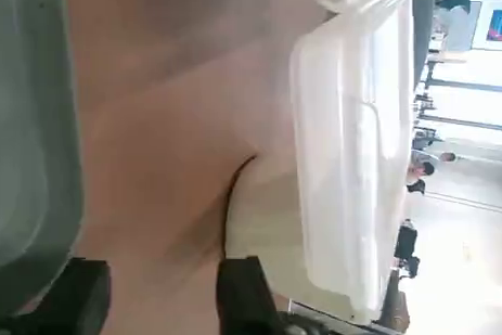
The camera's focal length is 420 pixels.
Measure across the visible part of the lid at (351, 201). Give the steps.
Physical size: about 14.8 cm
Opposite edges: (351, 10), (351, 307)
Size in the image = 307 - 10 = 297 px
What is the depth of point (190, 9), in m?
0.276
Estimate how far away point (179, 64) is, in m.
0.278
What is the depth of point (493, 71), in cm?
602.5
